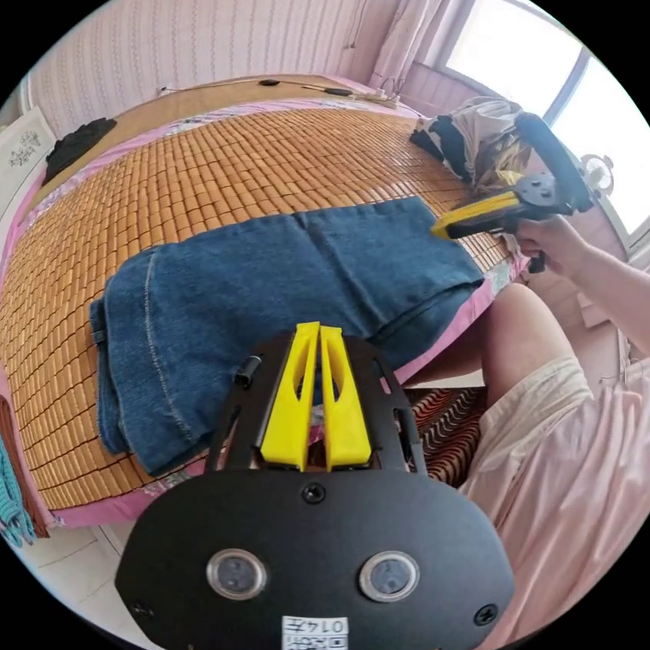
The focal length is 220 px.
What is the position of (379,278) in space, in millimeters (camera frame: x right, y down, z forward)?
(85, -72, 324)

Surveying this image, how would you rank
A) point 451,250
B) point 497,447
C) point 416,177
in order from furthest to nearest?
point 416,177 > point 451,250 > point 497,447

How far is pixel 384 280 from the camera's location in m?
0.326

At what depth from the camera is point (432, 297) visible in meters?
0.331

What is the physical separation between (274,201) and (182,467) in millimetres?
452

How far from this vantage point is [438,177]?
0.542 m

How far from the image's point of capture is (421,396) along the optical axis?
0.493 m

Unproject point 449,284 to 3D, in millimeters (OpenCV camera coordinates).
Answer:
(224, -72, 348)

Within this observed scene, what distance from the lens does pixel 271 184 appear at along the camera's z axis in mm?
393

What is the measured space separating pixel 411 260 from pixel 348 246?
0.386 ft

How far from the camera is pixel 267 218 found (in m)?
0.328

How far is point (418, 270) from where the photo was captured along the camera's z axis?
347mm

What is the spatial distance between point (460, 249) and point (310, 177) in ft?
1.203

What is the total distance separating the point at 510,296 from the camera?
400 mm

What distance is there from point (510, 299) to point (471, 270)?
0.473 ft

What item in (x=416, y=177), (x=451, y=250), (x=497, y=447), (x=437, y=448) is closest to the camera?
(x=497, y=447)

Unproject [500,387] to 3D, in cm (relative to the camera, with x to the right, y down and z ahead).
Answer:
(29.8, 10.6, 28.7)

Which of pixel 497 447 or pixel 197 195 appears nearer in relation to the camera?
pixel 497 447

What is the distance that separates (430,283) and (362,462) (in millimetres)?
345

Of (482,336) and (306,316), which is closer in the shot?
(306,316)

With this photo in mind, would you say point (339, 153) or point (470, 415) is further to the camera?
point (339, 153)

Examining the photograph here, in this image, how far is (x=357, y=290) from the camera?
0.308 m

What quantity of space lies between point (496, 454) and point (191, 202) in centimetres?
66.8
